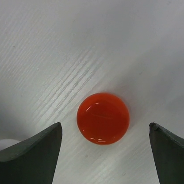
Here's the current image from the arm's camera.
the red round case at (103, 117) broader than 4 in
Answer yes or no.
No.
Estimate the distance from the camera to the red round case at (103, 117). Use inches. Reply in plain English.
The camera is separated from the red round case at (103, 117) by 6.0 in.
